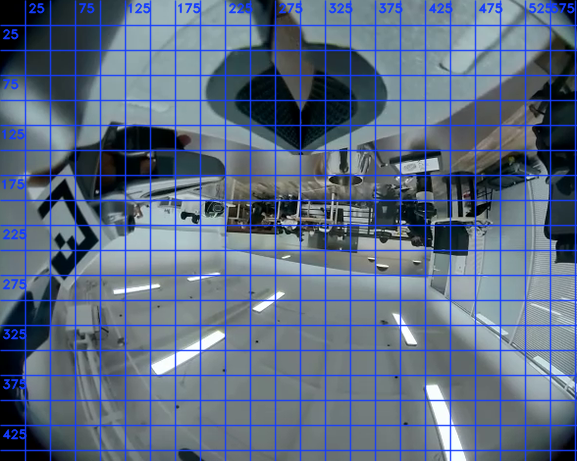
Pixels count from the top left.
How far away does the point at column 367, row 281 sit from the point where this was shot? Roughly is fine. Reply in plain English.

4.1 m or so.

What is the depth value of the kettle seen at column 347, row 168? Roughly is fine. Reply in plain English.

Close to 0.3 m.

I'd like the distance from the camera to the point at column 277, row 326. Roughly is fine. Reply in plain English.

Looks like 3.6 m.

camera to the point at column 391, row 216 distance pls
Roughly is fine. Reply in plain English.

Roughly 2.4 m from the viewpoint.

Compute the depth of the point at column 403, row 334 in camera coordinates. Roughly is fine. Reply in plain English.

Approximately 2.0 m.

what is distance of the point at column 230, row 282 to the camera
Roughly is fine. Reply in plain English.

The point at column 230, row 282 sits about 5.7 m away.

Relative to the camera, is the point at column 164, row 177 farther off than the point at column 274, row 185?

no

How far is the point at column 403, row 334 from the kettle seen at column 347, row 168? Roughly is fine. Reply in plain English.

roughly 3.3 m

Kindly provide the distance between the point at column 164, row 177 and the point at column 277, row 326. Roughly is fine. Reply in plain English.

My estimate is 4.4 m.

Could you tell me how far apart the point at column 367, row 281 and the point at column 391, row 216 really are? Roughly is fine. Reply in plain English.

That's roughly 2.5 m.

